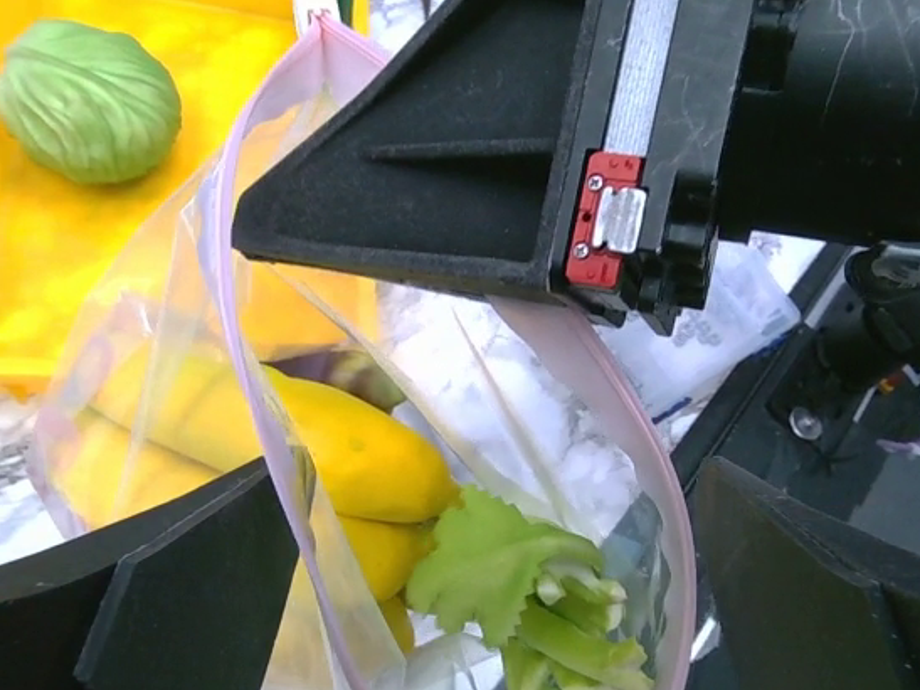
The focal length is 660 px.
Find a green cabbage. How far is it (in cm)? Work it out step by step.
Position in the image: (89, 105)
Endpoints: (63, 173), (113, 32)
Span in the image = sqrt((113 - 63)**2 + (173 - 32)**2) = 150 px
True span ~ 9.3 cm
Depth = focal length * true span / span in the image = 660 * 9.3 / 150 = 40.9 cm
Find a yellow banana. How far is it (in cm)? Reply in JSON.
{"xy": [380, 472], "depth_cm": 16.0}
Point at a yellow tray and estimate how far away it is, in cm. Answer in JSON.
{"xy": [216, 31], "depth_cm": 53.0}
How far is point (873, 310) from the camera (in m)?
0.528
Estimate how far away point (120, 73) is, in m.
0.400
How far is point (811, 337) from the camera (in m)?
0.594
